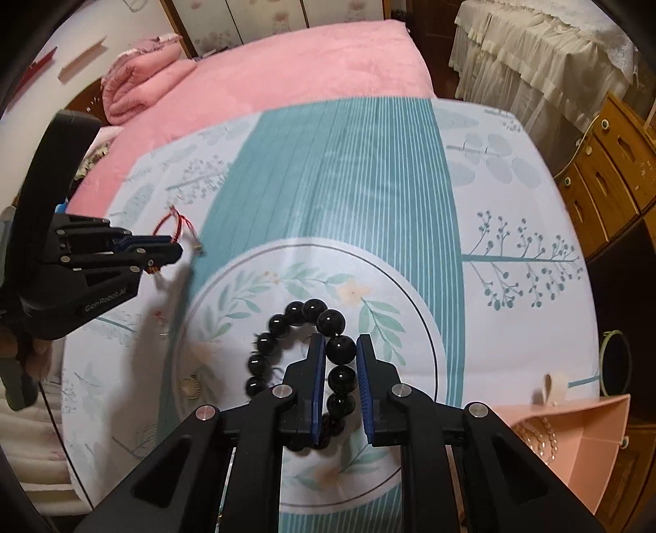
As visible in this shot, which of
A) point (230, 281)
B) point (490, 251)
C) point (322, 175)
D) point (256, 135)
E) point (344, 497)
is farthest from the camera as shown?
point (256, 135)

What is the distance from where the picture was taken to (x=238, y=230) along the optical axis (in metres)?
0.208

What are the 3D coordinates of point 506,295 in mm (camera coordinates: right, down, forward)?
(121, 10, 153)

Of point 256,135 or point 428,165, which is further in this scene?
point 256,135

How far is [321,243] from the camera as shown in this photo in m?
0.189

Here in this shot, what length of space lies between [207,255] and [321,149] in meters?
0.153

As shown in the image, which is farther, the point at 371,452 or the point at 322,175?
the point at 322,175

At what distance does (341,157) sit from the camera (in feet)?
0.733

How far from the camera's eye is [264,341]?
0.157 metres

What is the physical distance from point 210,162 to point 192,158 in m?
0.051

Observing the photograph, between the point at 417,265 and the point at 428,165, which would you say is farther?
the point at 428,165

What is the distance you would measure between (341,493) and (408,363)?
3.92 inches

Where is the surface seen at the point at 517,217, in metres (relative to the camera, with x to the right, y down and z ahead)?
(0.156, -0.057, 0.174)

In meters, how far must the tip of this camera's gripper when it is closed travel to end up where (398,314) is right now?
0.052

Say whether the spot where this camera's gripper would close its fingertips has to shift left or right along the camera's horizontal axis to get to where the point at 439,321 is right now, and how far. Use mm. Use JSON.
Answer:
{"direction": "right", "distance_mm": 65}

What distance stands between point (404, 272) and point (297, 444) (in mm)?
133

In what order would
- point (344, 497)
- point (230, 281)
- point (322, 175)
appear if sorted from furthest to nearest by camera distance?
point (322, 175) > point (230, 281) > point (344, 497)

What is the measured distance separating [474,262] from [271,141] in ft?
0.818

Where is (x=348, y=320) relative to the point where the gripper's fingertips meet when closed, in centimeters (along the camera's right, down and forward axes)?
(0.5, -1.2, 3.5)

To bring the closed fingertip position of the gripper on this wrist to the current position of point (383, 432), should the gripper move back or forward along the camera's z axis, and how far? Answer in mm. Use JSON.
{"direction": "back", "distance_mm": 63}

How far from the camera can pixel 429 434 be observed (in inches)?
2.28

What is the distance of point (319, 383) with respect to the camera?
86 mm

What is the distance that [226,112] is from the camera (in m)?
0.568

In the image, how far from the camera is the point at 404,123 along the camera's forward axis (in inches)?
9.24

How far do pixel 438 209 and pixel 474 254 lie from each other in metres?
0.047

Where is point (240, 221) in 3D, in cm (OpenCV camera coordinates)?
(-8.9, -5.5, 21.2)

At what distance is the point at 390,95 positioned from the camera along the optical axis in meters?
0.461
